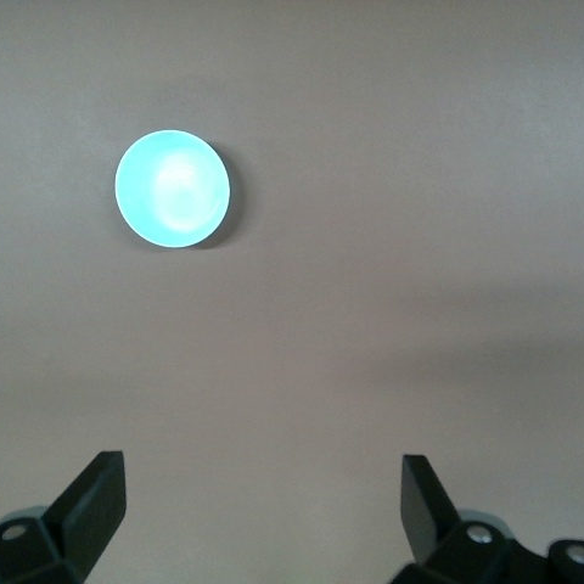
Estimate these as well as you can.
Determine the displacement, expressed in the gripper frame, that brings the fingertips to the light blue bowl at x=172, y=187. 12.8 cm left, 13.6 cm up, 38.5 cm forward
